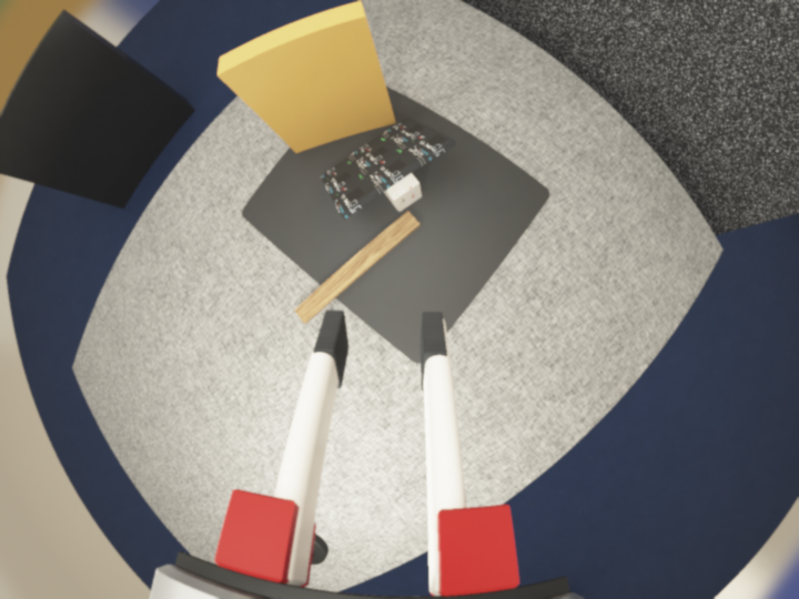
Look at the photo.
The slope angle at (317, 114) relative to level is 90 deg.
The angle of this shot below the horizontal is 83 deg.
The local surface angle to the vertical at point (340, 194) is 54 deg.
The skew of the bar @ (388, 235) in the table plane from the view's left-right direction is 40 deg.
